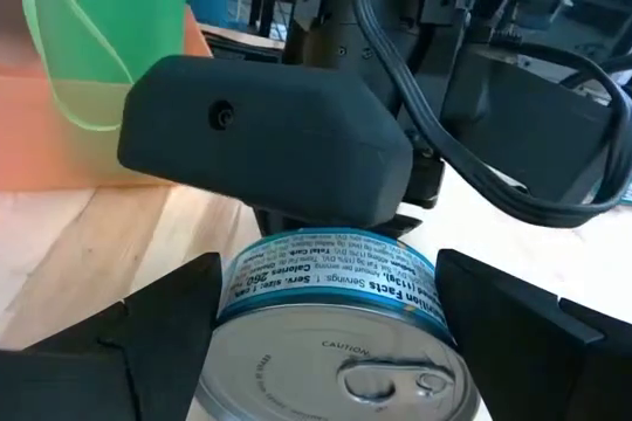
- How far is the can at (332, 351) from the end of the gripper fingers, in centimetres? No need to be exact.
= 2
